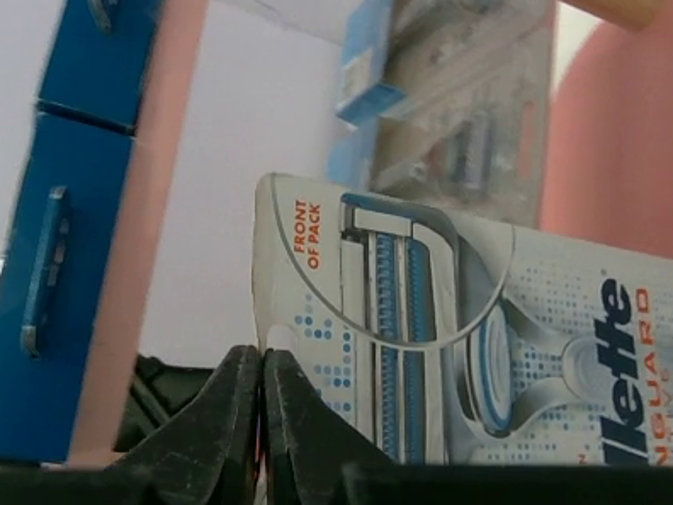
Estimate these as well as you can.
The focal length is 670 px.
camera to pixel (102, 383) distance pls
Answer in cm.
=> 21 centimeters, roughly.
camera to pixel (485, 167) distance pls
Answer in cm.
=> 32 centimeters, roughly.
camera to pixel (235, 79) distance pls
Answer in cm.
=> 98 centimeters, roughly.
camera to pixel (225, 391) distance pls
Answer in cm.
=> 11 centimeters, roughly.
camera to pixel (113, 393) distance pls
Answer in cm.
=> 22 centimeters, roughly.
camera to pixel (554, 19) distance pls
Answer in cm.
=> 32 centimeters, roughly.
